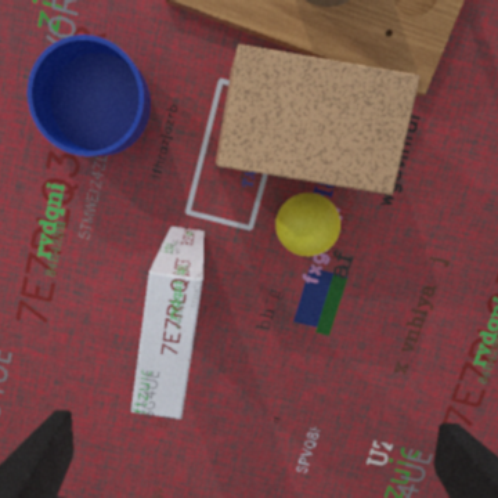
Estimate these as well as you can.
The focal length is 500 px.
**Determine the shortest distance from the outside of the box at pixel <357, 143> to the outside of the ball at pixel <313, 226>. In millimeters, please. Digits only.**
8

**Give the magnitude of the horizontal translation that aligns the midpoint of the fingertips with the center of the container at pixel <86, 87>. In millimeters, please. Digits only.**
133

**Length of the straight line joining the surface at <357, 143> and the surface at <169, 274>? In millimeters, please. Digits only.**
121

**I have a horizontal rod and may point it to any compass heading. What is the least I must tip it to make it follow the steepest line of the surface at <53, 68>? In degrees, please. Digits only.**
89

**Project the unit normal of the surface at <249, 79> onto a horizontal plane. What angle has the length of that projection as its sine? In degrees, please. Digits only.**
0

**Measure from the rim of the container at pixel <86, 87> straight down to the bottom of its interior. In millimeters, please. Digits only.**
36

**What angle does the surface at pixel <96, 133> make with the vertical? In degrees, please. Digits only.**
90

